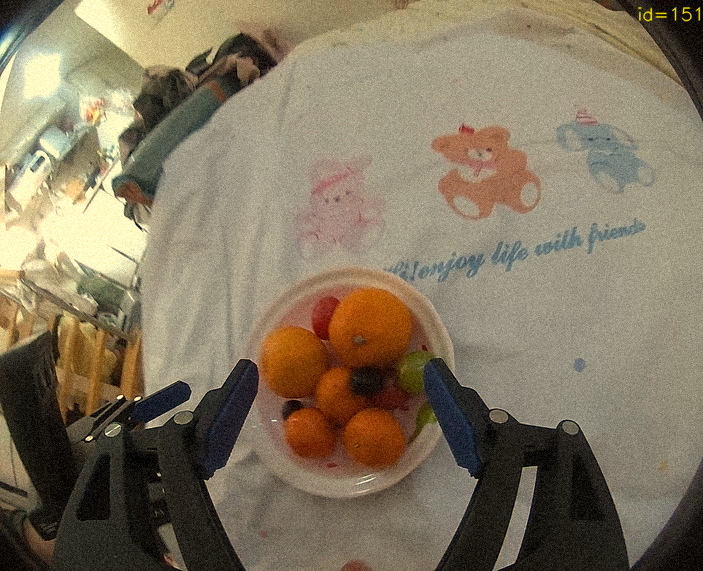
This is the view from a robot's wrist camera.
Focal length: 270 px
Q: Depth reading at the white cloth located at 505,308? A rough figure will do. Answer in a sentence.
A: The white cloth located at 505,308 has a depth from the camera of 18 centimeters.
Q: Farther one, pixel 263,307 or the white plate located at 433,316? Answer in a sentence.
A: Comparing the white plate located at 433,316 and pixel 263,307, the more distant object is pixel 263,307.
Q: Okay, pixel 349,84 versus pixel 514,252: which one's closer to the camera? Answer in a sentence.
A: Of the two, pixel 349,84 and pixel 514,252, the one nearest the camera is pixel 514,252.
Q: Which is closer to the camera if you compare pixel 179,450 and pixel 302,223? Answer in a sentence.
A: Of the two, pixel 179,450 and pixel 302,223, the one nearest the camera is pixel 179,450.
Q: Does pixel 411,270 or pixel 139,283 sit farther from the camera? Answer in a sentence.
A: Comparing how far pixel 411,270 and pixel 139,283 are from the camera, the farther is pixel 139,283.
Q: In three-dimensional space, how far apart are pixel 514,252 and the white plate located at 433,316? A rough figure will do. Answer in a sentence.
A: The real-world distance between pixel 514,252 and the white plate located at 433,316 is approximately 9 centimeters.
